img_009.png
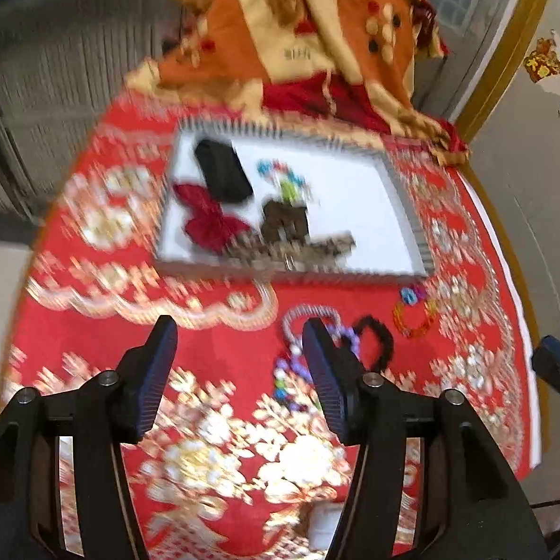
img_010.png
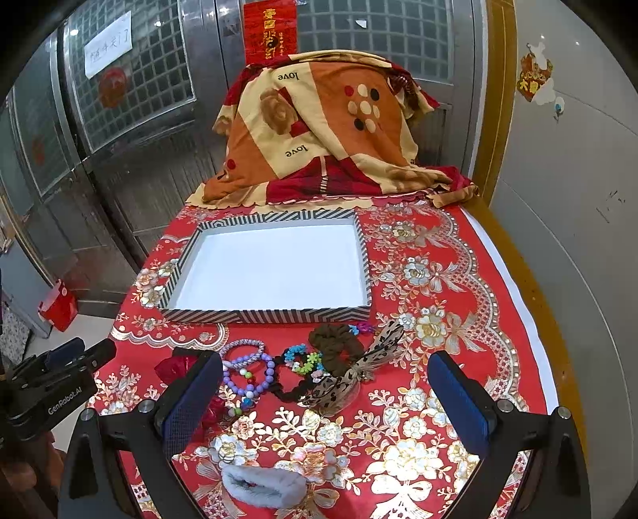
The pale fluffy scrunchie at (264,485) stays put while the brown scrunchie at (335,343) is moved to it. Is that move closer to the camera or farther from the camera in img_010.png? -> Closer
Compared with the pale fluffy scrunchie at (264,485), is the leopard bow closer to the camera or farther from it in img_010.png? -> Farther
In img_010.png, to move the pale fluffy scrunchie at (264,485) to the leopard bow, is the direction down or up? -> Up
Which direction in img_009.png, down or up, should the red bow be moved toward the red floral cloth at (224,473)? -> Down
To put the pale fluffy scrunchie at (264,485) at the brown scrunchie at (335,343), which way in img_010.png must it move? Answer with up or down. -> Up
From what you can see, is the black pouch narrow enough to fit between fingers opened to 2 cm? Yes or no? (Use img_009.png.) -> No
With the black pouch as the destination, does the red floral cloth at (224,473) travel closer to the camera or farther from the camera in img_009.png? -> Farther
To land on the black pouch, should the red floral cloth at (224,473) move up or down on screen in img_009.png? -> Up
